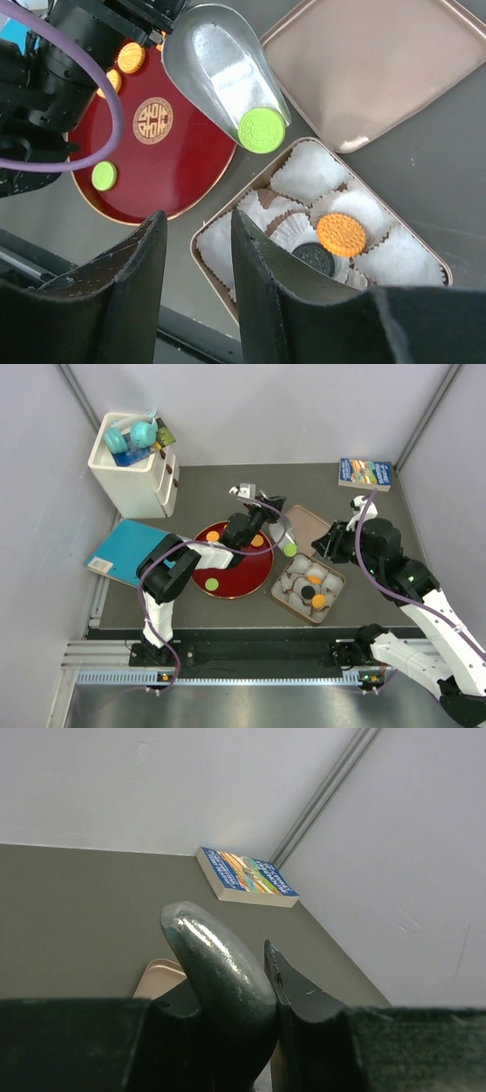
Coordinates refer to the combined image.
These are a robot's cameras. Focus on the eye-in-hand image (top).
* **distance, fingertips to the metal scoop located at x=220, y=67:** 8 inches.
